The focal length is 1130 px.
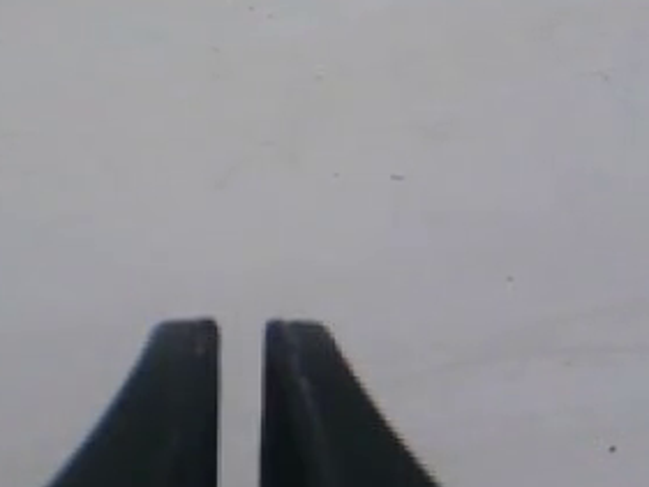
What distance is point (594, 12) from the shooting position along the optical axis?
302 mm

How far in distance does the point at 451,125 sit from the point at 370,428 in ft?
0.734

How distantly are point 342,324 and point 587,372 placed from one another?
0.220 ft

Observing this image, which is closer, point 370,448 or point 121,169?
point 370,448

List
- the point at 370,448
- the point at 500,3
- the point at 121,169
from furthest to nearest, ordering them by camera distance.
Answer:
the point at 121,169 → the point at 500,3 → the point at 370,448

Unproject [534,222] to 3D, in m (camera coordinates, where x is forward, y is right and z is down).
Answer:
(0.315, 0.057, -0.006)

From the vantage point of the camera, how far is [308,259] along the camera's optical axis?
1.071 ft

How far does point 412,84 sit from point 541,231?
0.053 m

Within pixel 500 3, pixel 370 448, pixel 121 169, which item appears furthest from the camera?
pixel 121 169

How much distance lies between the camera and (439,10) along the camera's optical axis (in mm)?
307

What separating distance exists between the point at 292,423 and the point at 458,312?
0.230 meters

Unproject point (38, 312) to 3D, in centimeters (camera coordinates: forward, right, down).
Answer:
(34.1, -8.6, 2.1)

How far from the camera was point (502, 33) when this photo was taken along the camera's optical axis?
306mm

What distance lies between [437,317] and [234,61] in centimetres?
9.1

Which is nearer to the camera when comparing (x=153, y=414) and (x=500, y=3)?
(x=153, y=414)

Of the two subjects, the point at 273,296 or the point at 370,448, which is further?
the point at 273,296

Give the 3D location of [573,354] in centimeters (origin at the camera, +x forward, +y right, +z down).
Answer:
(32.1, 6.7, 2.9)

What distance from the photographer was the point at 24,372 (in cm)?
34.6

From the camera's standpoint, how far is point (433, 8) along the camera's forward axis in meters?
0.307

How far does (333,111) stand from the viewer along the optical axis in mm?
317

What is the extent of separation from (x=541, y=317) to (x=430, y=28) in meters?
0.084

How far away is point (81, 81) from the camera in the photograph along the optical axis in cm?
32.5

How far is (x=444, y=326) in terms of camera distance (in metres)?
0.325
